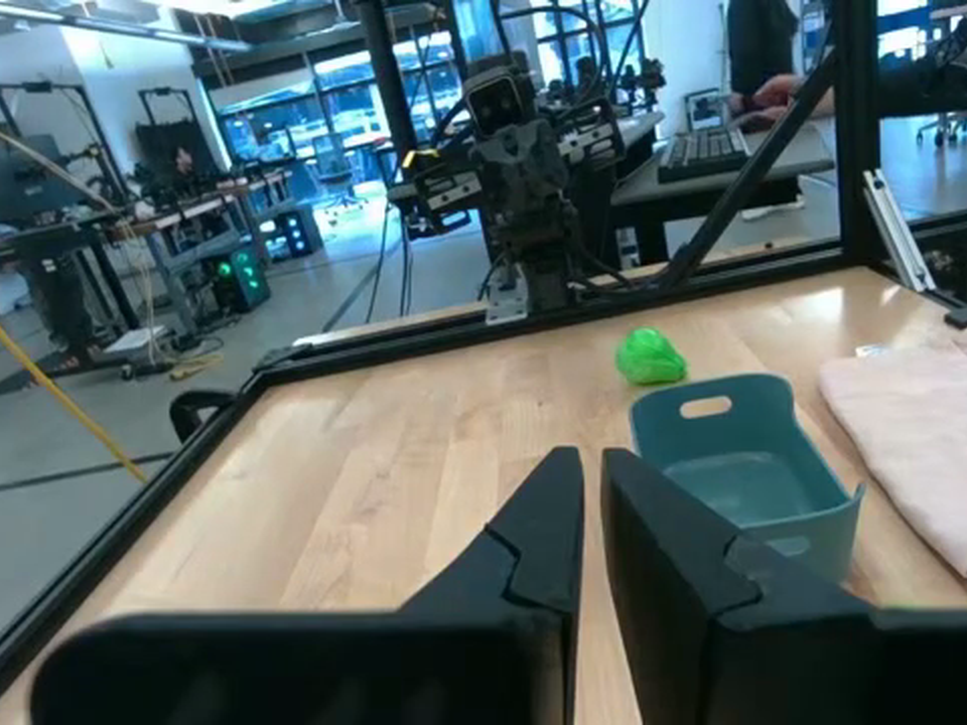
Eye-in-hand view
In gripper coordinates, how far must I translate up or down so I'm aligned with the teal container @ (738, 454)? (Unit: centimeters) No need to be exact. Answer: For the arm to point straight at the teal container @ (738, 454), its up/down shift in the gripper's frame is 15 cm down.
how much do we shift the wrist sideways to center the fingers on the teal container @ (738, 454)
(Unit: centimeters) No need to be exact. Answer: Measured sideways from the fingers, the position of the teal container @ (738, 454) is 13 cm to the right.
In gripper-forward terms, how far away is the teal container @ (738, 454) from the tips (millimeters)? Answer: The along-axis distance from the fingertips to the teal container @ (738, 454) works out to 297 mm.
